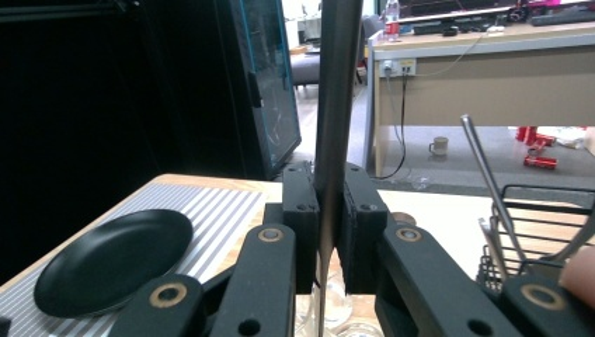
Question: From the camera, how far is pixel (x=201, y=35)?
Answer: 1.35 metres

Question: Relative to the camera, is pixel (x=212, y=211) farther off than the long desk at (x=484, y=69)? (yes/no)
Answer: No

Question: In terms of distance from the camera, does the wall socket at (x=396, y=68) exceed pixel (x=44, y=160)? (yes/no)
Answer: Yes

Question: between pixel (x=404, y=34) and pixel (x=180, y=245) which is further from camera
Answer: Pixel (x=404, y=34)

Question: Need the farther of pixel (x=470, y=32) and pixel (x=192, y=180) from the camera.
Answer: Pixel (x=470, y=32)

